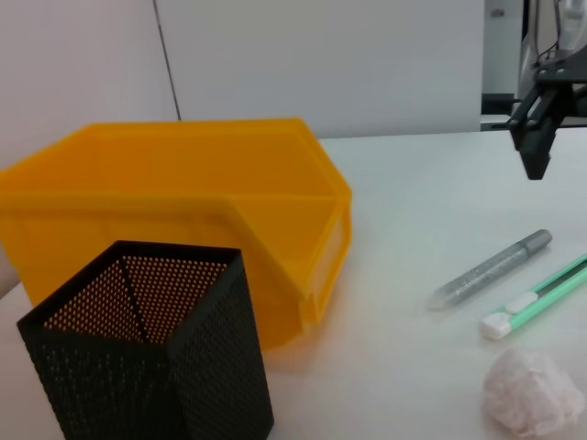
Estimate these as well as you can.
Operator: Give me the direct distance from the spot at pixel (333, 228) to the paper ball at (532, 390).
A: 238 mm B: 156 mm
Robot: B
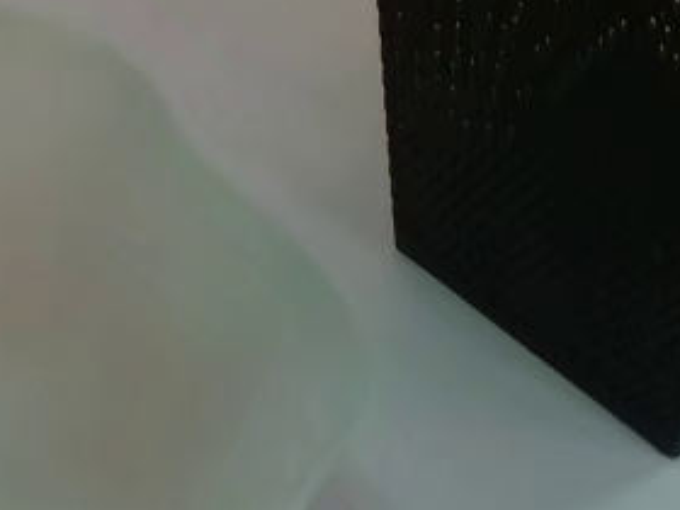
Operator: Give me the direct distance from the spot at pixel (414, 200) to the spot at pixel (411, 129).
Robot: 18 mm.
